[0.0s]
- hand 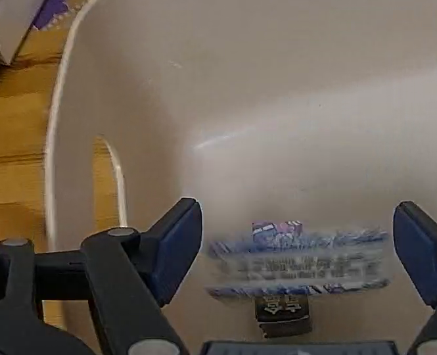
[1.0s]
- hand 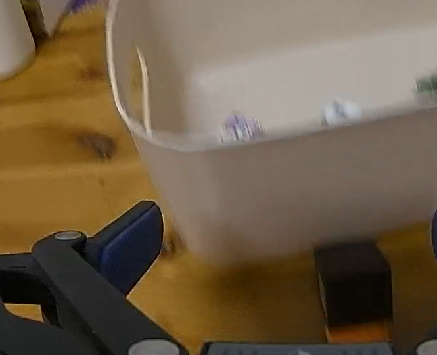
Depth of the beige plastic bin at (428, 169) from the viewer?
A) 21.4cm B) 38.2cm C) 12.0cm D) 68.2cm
A
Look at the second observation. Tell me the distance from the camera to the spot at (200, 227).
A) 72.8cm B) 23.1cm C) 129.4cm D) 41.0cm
B
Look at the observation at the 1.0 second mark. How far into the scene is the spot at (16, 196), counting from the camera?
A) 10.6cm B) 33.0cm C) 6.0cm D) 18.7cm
B
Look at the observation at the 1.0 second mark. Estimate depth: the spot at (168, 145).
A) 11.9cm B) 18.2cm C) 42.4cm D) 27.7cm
B
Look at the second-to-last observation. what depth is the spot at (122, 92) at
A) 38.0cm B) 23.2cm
B
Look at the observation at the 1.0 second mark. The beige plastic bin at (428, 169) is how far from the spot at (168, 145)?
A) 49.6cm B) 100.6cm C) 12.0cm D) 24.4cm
C
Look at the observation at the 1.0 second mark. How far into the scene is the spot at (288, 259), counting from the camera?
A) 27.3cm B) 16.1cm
A
